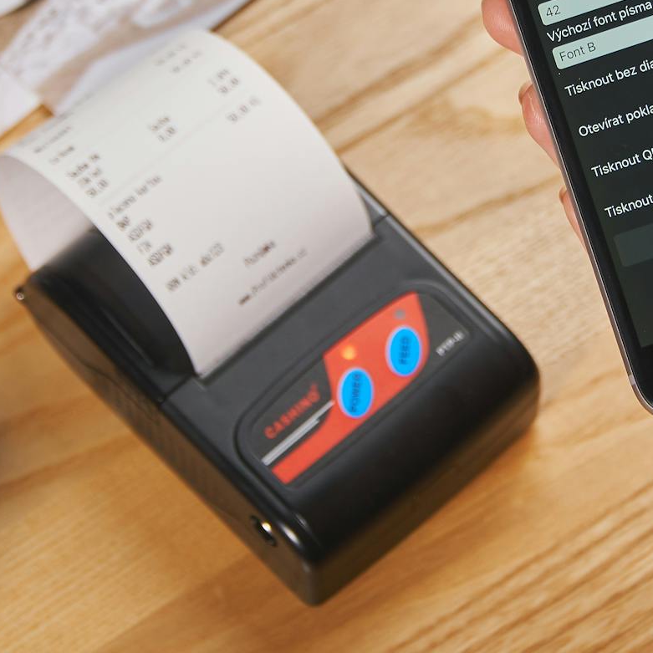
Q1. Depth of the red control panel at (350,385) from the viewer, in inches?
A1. Somewhere near 15 inches.

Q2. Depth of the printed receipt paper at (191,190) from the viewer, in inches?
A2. Somewhere near 15 inches.

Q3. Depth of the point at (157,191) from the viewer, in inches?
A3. Somewhere near 15 inches.

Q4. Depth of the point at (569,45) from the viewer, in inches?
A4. Somewhere near 15 inches.

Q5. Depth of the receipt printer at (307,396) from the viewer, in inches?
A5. Somewhere near 15 inches.

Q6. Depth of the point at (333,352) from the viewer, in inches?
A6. Somewhere near 15 inches.

